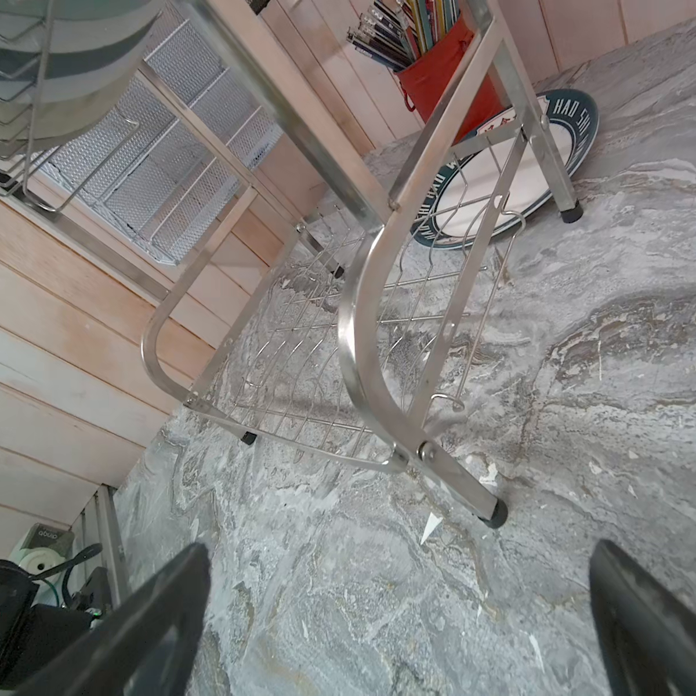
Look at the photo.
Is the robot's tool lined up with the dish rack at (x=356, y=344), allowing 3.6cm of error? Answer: yes
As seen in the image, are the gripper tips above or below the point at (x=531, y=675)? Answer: above
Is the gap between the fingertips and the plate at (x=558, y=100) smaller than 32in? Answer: yes
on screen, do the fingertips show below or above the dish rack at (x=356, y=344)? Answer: below
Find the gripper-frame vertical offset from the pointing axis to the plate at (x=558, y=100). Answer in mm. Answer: 115mm up
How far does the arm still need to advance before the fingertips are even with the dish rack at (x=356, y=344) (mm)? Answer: 75mm
